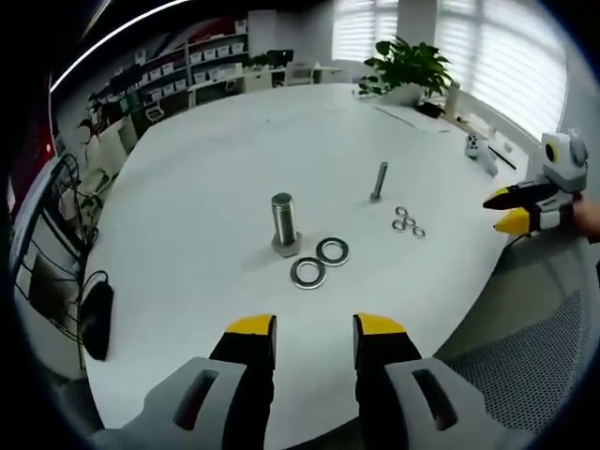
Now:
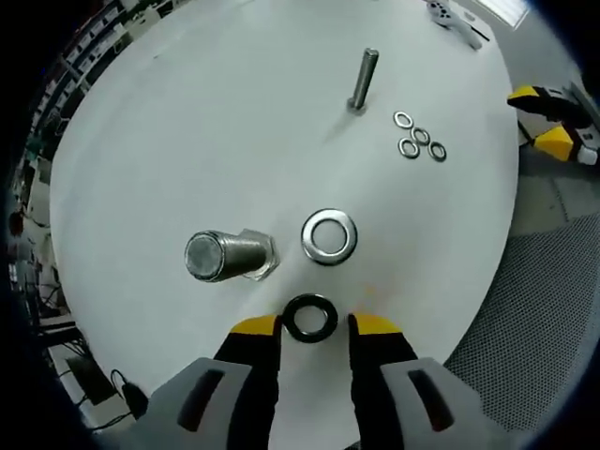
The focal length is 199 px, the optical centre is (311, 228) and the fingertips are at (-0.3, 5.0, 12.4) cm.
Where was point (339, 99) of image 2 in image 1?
[367, 192]
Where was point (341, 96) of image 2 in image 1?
[369, 190]
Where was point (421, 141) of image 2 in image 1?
[408, 223]
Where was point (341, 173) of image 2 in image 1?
[352, 226]
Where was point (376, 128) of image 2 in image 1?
[382, 211]
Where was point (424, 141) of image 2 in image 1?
[410, 224]
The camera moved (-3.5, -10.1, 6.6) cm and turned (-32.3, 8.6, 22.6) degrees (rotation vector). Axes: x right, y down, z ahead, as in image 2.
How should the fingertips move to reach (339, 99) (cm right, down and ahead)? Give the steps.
Same point in image 1: (367, 192)
Lens distortion: too large to triangulate
Depth by eye ≈ 14.3 cm
Right of the camera ≈ 2.4 cm
Down from the camera ≈ -11.0 cm
Offset = (right, down, depth) - fingertips = (2.4, -11.0, 14.3) - (-0.3, 5.0, 12.4) = (2.7, -16.0, 1.9) cm
If I closed now, would that point be between the fingertips? no
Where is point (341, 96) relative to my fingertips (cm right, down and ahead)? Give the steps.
Same point in image 1: (369, 190)
Lens distortion: too large to triangulate
Depth by eye ≈ 14.3 cm
Right of the camera ≈ 2.6 cm
Down from the camera ≈ -11.4 cm
Offset = (right, down, depth) - fingertips = (2.6, -11.4, 14.3) - (-0.3, 5.0, 12.4) = (2.9, -16.4, 1.9) cm
If I closed now, would that point be between the fingertips? no
